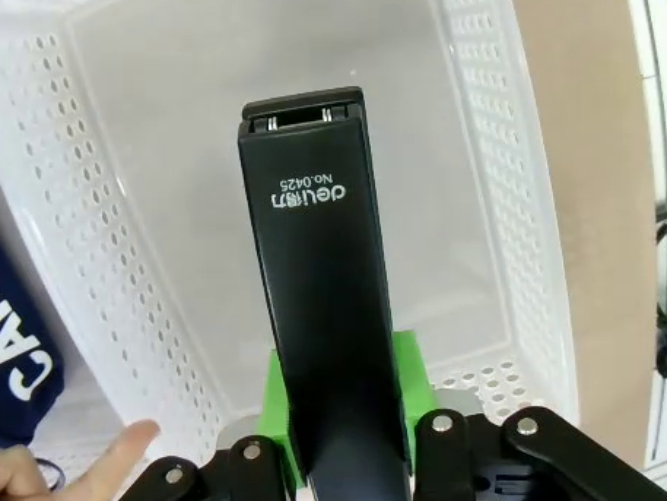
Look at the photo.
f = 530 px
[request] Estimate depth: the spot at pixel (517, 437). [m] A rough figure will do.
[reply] About 0.11 metres
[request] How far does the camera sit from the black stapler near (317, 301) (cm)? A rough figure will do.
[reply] About 13 centimetres
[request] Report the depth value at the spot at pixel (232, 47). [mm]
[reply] About 255 millimetres
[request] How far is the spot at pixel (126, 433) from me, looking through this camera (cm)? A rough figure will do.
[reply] About 24 centimetres
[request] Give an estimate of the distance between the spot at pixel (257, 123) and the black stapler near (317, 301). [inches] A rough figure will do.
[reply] About 2 inches
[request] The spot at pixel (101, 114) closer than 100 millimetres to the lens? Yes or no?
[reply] No
